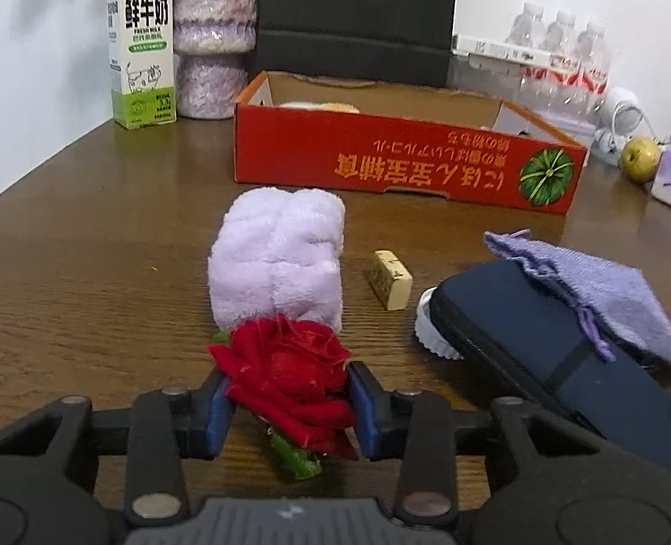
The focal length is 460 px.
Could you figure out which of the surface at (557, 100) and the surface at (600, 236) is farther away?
Probably the surface at (557, 100).
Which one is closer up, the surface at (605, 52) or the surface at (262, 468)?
I'd say the surface at (262, 468).
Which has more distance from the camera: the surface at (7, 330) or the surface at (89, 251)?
The surface at (89, 251) is the farther one.
